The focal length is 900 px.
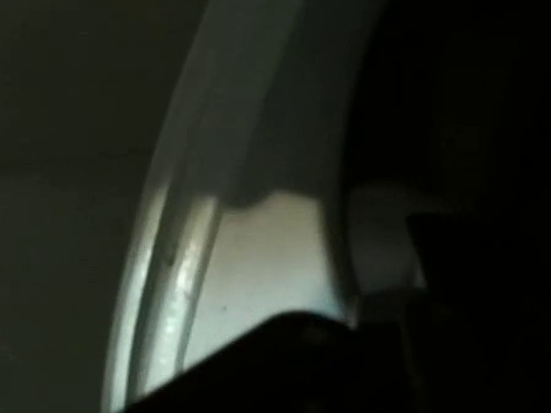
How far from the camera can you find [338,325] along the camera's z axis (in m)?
0.123

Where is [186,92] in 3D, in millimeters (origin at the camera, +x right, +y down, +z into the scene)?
(-18, -23, 183)

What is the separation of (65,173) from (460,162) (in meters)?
0.281

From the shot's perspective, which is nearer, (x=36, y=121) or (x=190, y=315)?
(x=190, y=315)

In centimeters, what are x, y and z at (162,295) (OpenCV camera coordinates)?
(-2.3, 1.8, 18.5)

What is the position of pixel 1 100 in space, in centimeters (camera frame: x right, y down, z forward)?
(-12.7, -5.0, 42.2)

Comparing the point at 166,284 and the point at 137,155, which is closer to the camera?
the point at 166,284

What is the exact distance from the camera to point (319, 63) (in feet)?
0.600

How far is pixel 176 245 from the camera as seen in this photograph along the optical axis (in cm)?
18.2

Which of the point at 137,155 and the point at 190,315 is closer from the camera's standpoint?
the point at 190,315

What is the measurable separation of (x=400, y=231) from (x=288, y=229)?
24mm

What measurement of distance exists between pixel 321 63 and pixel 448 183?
3.5 centimetres

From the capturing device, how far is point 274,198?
0.187 metres

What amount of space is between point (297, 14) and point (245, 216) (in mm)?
42

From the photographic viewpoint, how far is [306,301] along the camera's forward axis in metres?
0.202

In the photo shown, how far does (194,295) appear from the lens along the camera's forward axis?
0.608 feet

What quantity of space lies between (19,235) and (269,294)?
18.0 cm

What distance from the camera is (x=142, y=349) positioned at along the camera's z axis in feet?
0.619

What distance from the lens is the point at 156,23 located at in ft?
1.502

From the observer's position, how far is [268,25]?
17.4cm
